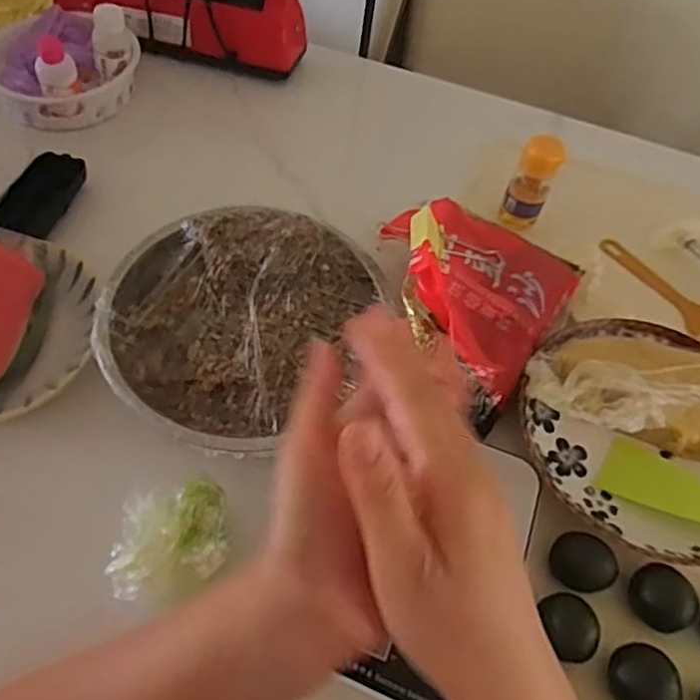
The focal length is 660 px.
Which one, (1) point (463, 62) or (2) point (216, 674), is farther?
(1) point (463, 62)

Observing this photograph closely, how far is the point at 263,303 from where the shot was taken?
49.4 centimetres

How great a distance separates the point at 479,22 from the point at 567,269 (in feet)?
1.583

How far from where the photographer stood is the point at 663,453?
51.5cm

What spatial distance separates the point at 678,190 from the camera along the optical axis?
0.671 m

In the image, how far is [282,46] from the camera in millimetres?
696

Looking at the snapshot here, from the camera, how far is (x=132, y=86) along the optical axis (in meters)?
0.680

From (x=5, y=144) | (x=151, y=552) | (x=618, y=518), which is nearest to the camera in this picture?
(x=151, y=552)

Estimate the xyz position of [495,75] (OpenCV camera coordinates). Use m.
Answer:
(0.198, -0.380, 0.921)

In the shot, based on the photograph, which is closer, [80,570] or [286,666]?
[286,666]

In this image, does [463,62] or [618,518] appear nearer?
[618,518]

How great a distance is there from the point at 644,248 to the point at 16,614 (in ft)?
2.030

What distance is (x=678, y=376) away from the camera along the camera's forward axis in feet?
1.693

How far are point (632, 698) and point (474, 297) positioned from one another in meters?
0.269

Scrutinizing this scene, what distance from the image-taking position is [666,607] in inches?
17.27

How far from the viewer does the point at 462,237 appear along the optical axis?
0.539 meters

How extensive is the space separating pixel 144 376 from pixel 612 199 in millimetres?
477

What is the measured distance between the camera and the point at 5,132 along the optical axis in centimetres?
59.9

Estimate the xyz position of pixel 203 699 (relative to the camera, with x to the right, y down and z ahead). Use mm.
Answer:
(-62, 146, 278)

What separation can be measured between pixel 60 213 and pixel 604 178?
0.527 meters

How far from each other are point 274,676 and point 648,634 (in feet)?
0.915

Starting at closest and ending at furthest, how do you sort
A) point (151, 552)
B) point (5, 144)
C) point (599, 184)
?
point (151, 552) → point (5, 144) → point (599, 184)

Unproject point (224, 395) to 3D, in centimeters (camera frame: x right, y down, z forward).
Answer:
(-8.9, 3.2, 46.3)
